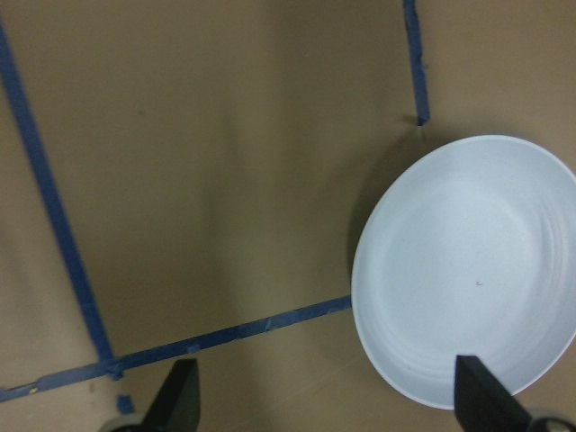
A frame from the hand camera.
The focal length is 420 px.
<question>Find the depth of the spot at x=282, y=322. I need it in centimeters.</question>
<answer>about 29.1 centimeters</answer>
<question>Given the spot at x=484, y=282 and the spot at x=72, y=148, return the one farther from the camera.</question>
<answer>the spot at x=484, y=282</answer>
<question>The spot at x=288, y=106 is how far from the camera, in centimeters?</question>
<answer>about 26.7 centimeters</answer>
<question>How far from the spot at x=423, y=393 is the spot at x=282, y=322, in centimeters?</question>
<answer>about 11.6 centimeters</answer>
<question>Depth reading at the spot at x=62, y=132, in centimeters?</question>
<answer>about 23.9 centimeters</answer>
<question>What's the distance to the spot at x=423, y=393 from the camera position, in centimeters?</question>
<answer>about 30.1 centimeters</answer>
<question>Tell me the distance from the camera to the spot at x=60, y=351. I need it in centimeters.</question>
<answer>about 25.9 centimeters</answer>
